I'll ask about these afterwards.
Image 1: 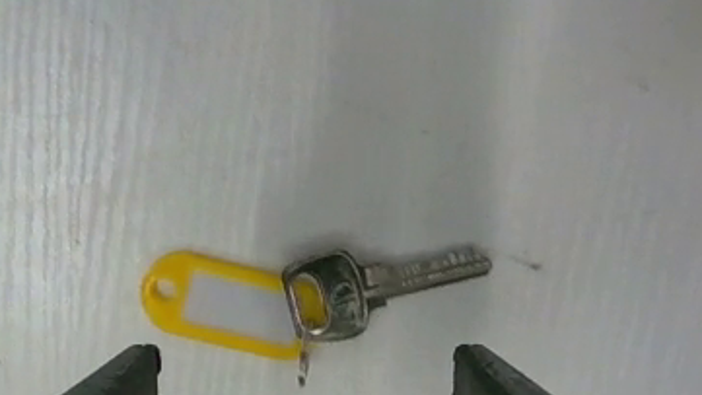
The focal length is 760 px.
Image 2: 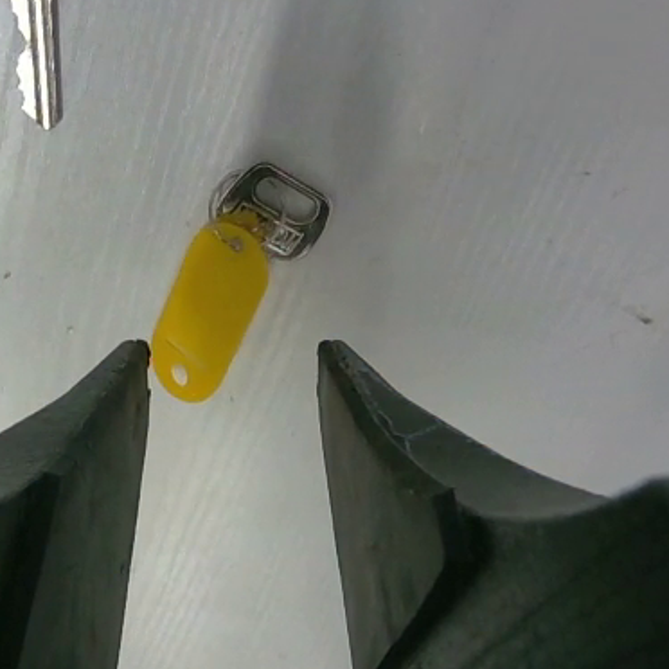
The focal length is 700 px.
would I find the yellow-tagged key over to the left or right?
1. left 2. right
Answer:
1.
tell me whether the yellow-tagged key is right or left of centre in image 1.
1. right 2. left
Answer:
2.
